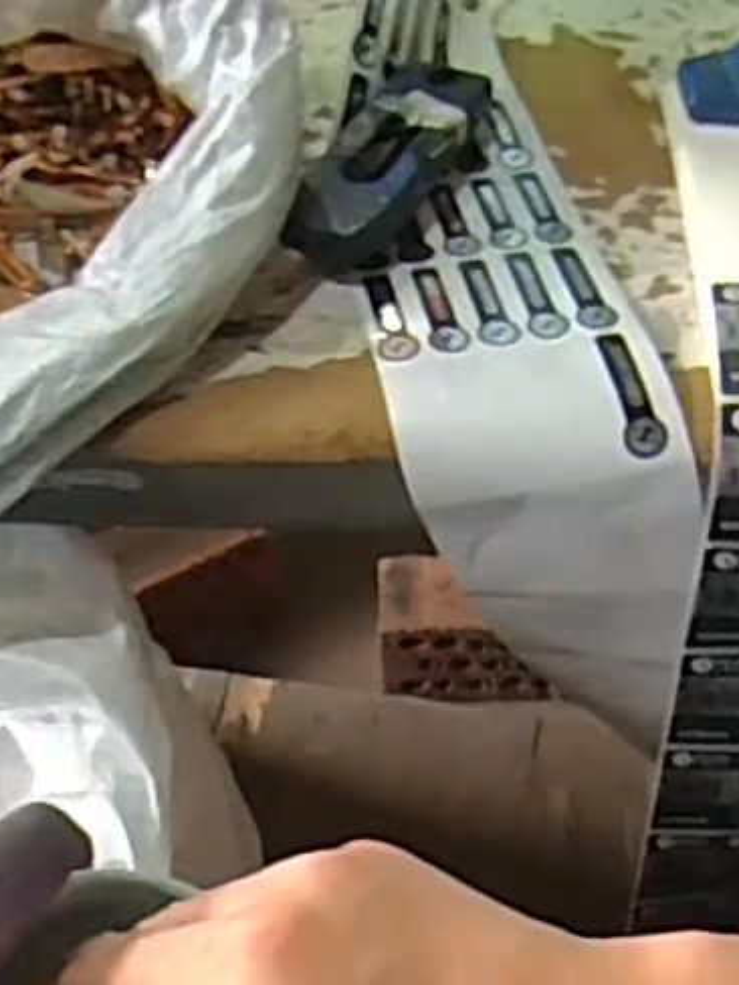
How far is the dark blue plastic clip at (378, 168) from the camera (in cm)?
54.3
